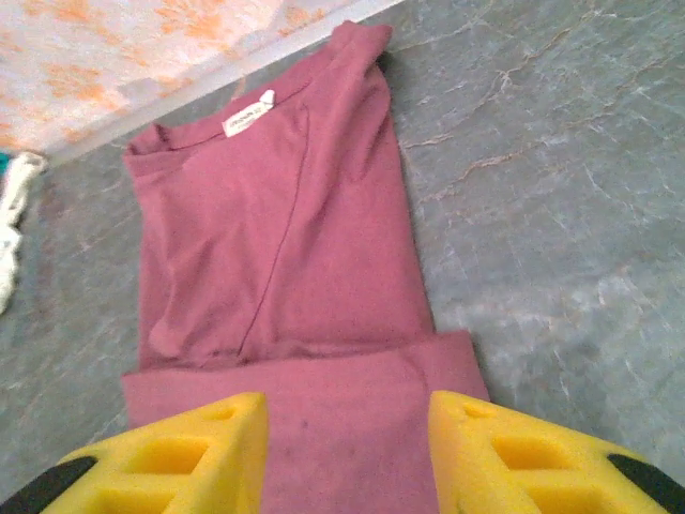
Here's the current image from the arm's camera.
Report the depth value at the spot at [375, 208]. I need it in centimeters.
Around 24.7 centimeters
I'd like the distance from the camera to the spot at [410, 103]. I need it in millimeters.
Around 258 millimeters
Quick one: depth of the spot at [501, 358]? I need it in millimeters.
Around 200 millimeters
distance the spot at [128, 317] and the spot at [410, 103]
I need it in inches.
Around 10.3 inches
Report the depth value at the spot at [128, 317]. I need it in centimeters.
Around 32.5 centimeters
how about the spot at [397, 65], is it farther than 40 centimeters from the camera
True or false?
False
